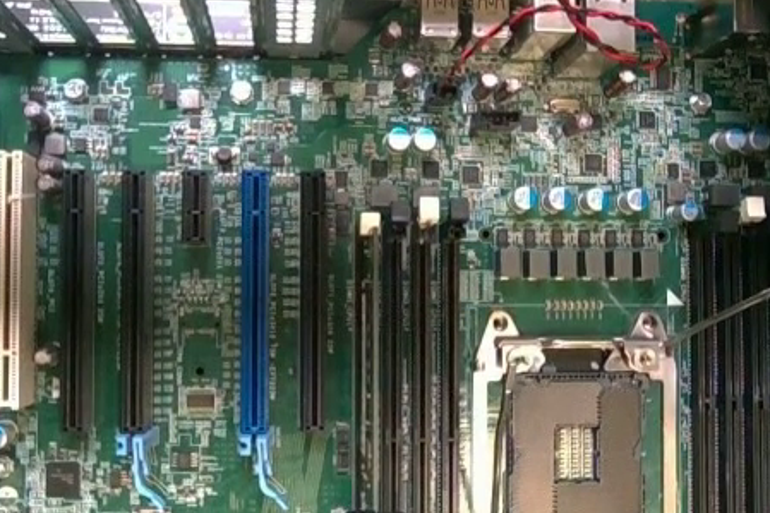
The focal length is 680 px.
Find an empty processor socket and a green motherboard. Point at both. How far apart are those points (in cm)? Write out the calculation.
Empty processor socket: at (580, 450), depth ≈ 24.5 cm
Green motherboard: at (206, 304), depth ≈ 24.0 cm
Difference across the image ≈ 14.5 cm
Depth difference = 24.5 − 24.0 = 0.5 cm
Straight-line distance = √(difference across the image² + depth difference²) = √(14.5² + 0.5²) = 14.5 cm
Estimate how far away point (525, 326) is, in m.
0.246
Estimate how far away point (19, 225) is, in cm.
22.2
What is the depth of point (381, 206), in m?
0.239
